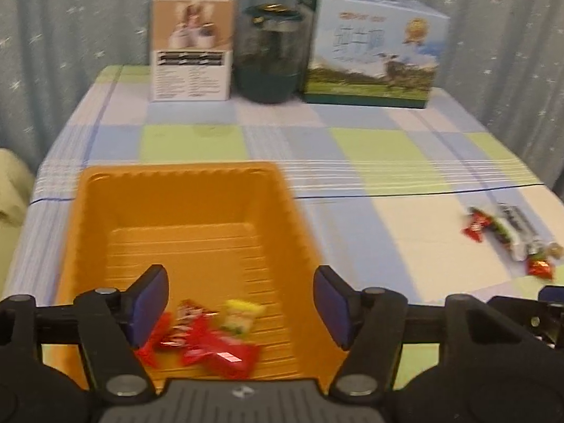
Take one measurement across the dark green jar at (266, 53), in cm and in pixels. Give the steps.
Physical size ≈ 12.2 cm
Opposite edges: (235, 50), (303, 57)
Apparent size = √((303 − 235)² + (57 − 50)²) = 68 px
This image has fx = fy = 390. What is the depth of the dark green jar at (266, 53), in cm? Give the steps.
Distance from the camera = focal length × physical size / apparent size = 390 × 12.2 / 68 = 70.0 cm
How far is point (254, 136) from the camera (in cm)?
59.9
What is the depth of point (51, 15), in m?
0.76
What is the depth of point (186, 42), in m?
0.62
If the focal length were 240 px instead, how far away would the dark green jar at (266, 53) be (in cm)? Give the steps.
Distance from the camera = focal length × physical size / apparent size = 240 × 12.2 / 68 = 43.1 cm
